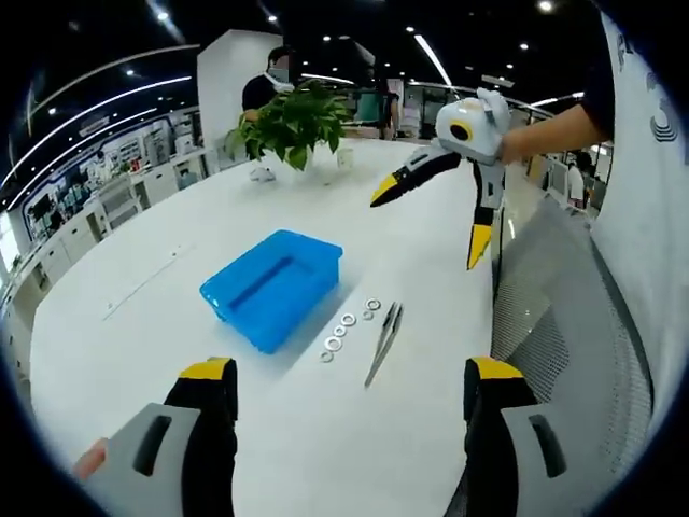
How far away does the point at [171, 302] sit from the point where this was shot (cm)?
28.8 centimeters
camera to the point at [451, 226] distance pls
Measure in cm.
47.1 centimeters
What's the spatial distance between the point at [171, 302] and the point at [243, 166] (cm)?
95.9 centimeters
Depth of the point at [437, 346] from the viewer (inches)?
9.4 inches
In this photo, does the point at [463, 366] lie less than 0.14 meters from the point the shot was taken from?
No
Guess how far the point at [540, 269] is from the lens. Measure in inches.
10.4 inches
